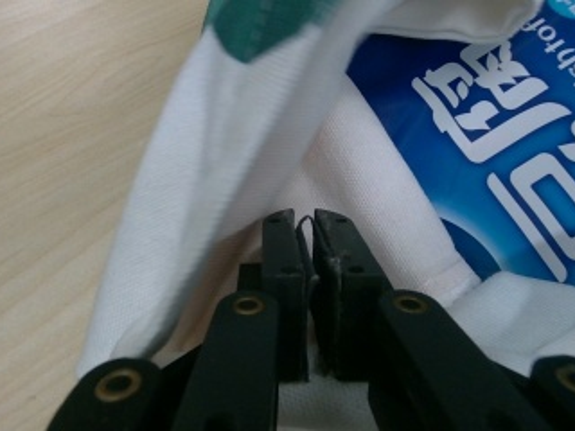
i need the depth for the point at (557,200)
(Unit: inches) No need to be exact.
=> 5
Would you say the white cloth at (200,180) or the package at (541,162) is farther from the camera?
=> package
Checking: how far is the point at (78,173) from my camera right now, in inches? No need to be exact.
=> 7
